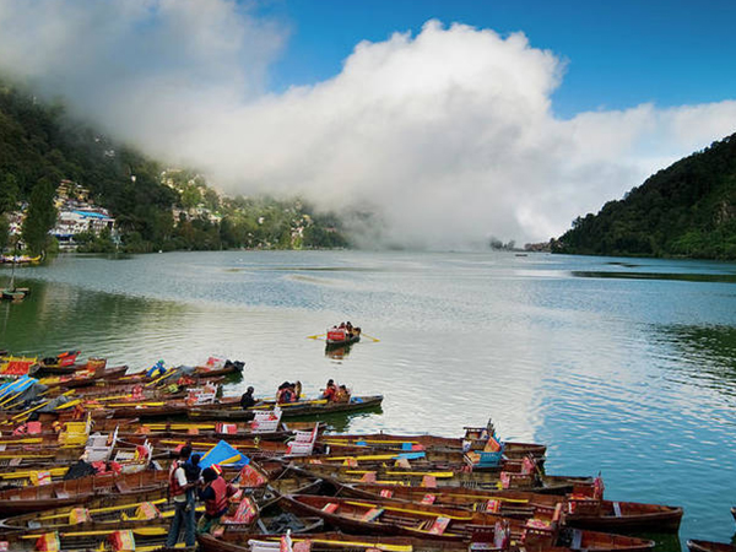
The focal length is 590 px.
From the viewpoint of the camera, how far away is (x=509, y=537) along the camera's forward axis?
12492mm

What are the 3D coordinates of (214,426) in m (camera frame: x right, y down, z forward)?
(-5.45, 5.32, 20.81)

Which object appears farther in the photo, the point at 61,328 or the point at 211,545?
the point at 61,328

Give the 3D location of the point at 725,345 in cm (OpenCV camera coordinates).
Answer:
(2757, 534, 4531)

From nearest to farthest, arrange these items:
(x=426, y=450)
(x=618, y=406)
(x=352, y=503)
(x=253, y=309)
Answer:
(x=352, y=503), (x=426, y=450), (x=618, y=406), (x=253, y=309)

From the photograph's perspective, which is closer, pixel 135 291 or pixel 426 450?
pixel 426 450

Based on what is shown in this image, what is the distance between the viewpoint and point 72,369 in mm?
29297

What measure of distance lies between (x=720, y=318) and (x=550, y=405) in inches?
1606

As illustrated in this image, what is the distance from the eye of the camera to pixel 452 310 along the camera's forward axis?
62.3 metres

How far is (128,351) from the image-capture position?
3662cm

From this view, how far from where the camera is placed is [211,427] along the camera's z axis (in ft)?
68.2

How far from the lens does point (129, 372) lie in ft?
102

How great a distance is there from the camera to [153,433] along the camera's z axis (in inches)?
761

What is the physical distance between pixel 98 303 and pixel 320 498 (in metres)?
48.8

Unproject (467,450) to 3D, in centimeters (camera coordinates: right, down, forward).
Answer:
(321, 561, 1888)

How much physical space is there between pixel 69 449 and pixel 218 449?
4.43 metres

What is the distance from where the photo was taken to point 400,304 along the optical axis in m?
66.2

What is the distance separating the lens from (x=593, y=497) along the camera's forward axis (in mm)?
15500

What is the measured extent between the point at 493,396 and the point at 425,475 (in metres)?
13.7

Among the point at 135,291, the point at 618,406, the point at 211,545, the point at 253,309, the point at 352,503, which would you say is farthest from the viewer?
the point at 135,291

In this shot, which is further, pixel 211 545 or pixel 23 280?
pixel 23 280

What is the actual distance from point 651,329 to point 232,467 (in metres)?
46.6

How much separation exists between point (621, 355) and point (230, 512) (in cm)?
3473
